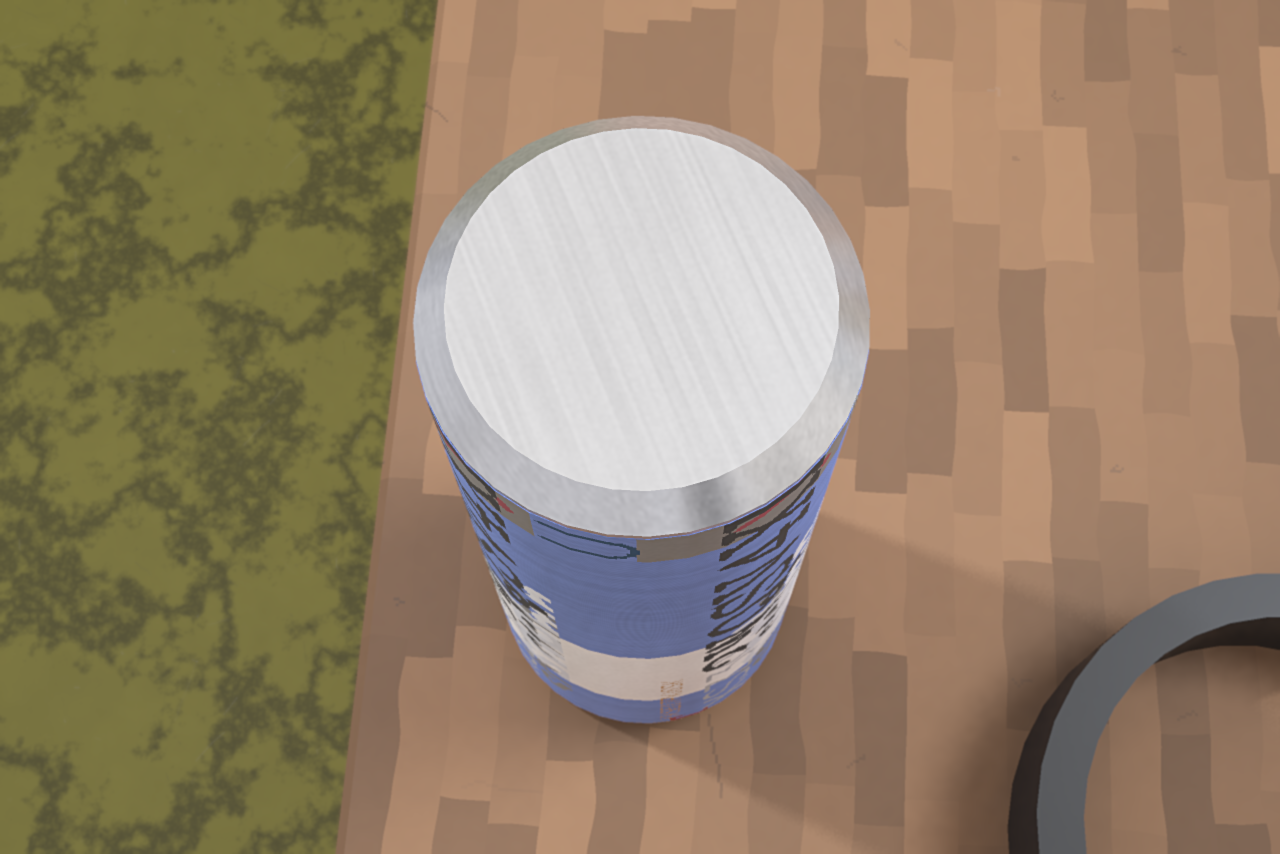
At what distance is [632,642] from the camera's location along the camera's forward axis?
9.19 inches

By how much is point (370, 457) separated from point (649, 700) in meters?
0.825

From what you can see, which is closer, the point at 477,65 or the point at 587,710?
the point at 587,710

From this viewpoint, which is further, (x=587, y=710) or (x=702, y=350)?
(x=587, y=710)

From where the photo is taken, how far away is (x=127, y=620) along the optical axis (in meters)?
1.045

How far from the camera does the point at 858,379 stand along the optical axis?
0.611 ft

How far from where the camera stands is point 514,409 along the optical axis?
0.182m

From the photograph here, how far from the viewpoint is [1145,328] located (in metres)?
0.330

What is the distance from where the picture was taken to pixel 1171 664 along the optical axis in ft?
1.006

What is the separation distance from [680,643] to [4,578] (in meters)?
0.921

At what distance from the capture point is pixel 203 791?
3.310 feet

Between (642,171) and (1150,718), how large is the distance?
6.64 inches

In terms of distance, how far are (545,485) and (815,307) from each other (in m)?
0.037

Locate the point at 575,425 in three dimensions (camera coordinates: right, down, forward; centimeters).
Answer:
(-0.7, 0.0, 18.1)

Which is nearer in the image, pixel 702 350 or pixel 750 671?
pixel 702 350

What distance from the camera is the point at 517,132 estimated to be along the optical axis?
0.345 m

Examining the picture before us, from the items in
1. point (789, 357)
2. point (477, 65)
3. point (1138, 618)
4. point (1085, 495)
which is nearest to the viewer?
point (789, 357)

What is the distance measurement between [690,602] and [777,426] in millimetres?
41

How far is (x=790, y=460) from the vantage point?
18.2 centimetres

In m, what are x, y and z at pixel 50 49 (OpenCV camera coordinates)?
(-0.428, -0.274, 1.187)

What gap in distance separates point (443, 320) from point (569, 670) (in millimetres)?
98

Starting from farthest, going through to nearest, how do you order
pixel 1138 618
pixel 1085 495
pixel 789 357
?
pixel 1085 495
pixel 1138 618
pixel 789 357

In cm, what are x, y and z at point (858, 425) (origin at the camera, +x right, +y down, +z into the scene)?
(4.3, 0.0, 32.3)
